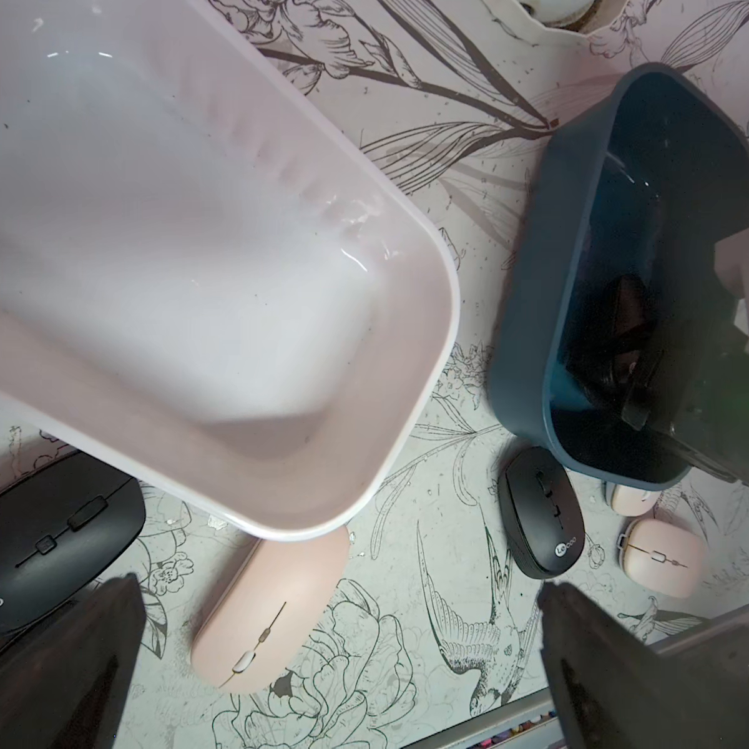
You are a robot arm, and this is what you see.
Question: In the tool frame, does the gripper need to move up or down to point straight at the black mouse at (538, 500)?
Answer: Down.

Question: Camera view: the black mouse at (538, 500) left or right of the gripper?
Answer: Right.

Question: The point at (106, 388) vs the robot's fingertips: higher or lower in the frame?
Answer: Higher.

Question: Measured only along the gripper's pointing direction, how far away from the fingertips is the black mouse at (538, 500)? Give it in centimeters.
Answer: Roughly 17.5 centimeters.

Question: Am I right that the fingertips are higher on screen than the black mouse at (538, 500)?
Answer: No.

